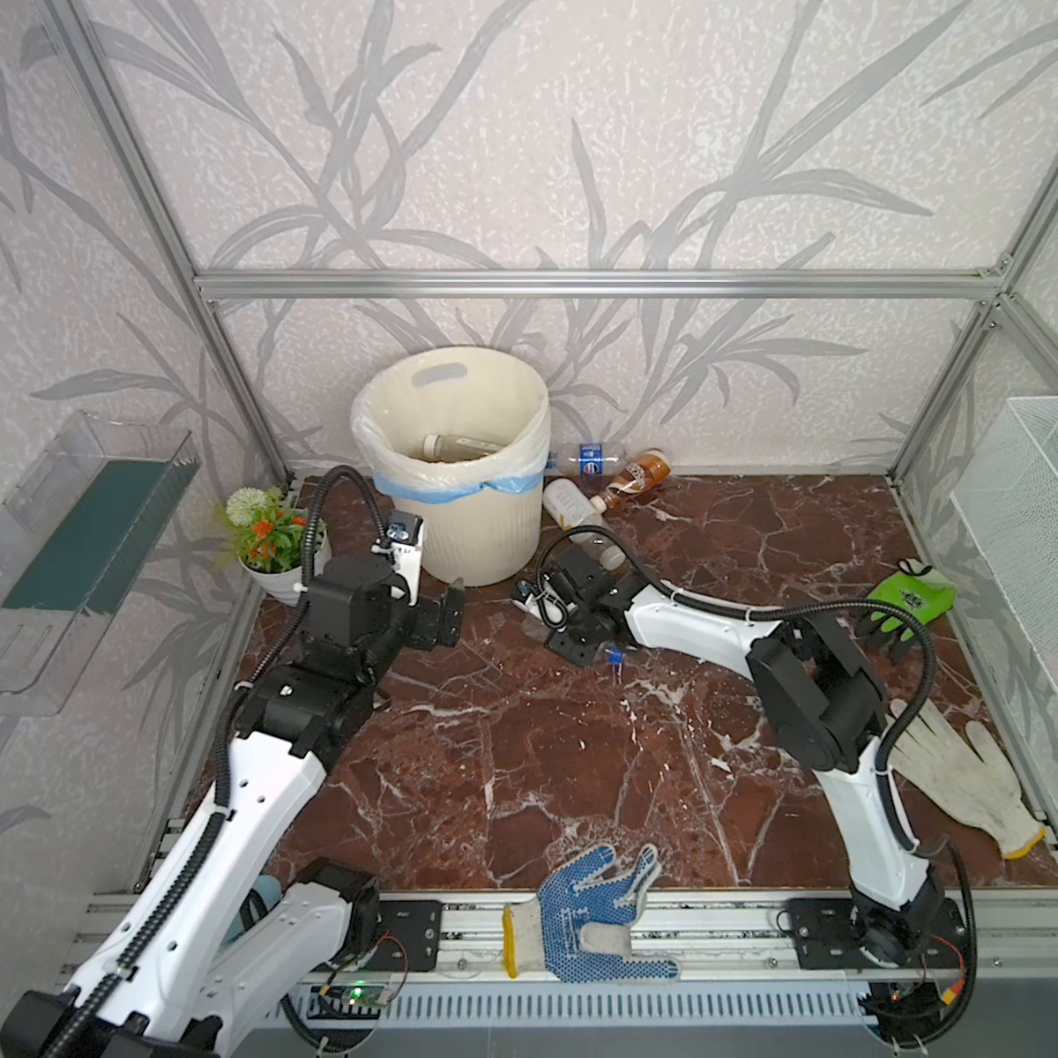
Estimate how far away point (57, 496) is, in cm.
73.2
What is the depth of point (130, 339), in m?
0.863
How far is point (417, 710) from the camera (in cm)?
94.0
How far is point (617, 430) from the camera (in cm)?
122.6
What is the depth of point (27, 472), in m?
0.691
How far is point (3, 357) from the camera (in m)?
0.665
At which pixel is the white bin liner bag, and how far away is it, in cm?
(430, 425), 107.5 cm
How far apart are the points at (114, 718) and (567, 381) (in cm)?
82.7
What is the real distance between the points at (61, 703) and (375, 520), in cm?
32.3
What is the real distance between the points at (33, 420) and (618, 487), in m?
0.819
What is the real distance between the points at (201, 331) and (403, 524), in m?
0.623
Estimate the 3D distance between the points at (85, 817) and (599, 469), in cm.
89.5
